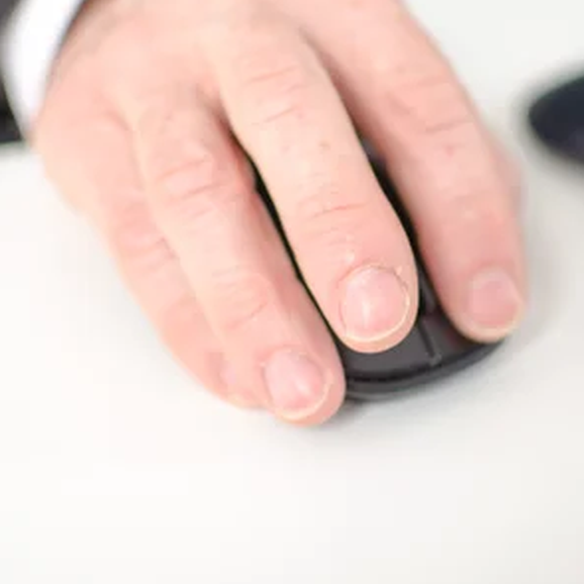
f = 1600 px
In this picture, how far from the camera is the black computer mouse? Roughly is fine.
about 14 in

